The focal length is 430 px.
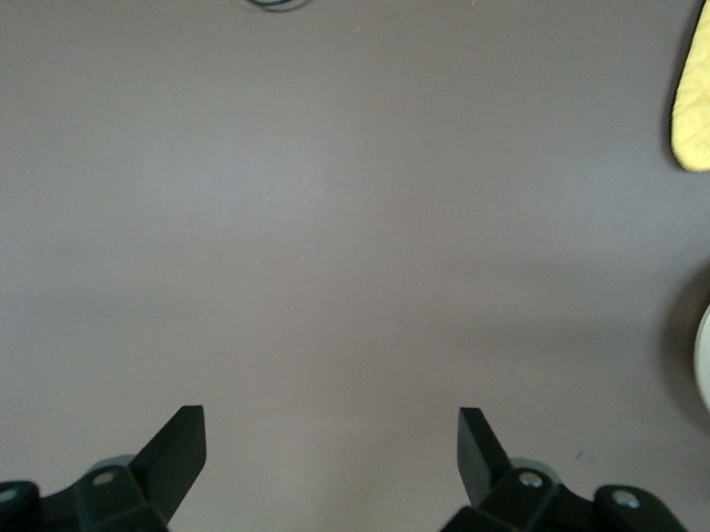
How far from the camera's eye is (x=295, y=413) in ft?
2.170

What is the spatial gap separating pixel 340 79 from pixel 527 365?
19.06 inches

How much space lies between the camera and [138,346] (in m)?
0.673

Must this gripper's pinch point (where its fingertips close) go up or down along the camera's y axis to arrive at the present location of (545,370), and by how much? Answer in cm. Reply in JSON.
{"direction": "down", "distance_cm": 8.2}

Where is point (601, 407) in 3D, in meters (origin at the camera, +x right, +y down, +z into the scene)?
(0.351, 0.197, 0.615)

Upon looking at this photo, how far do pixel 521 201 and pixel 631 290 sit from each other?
198 mm

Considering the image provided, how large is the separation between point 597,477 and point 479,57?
0.624m

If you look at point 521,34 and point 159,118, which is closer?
point 521,34

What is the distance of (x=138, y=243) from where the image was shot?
652 millimetres

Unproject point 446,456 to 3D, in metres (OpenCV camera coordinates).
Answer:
(0.133, 0.280, 0.647)

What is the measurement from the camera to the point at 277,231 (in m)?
0.628

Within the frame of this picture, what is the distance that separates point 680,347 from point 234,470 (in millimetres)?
688

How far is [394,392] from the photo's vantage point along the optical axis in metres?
0.642

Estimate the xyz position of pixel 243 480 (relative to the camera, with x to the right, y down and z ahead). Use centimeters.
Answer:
(-18.4, 33.6, 68.5)

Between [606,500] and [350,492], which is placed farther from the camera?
[350,492]

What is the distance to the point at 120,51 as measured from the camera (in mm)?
617

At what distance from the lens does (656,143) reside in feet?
1.852

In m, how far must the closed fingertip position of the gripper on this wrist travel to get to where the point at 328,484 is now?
0.578

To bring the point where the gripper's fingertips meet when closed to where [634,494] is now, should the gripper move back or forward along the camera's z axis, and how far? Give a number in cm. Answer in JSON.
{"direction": "back", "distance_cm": 6.8}

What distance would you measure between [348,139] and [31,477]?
2.522ft

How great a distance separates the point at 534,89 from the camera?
22.45 inches

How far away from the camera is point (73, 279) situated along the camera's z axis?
2.198 ft

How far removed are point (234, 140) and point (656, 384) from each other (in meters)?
0.695

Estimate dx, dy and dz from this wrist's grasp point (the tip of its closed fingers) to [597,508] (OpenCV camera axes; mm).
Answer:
(65, -8, -66)

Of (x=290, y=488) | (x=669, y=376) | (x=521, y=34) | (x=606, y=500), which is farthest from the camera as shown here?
(x=290, y=488)

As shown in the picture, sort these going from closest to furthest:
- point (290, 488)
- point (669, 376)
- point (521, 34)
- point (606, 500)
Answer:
point (606, 500) → point (521, 34) → point (669, 376) → point (290, 488)

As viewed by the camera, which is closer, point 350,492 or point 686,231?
point 686,231
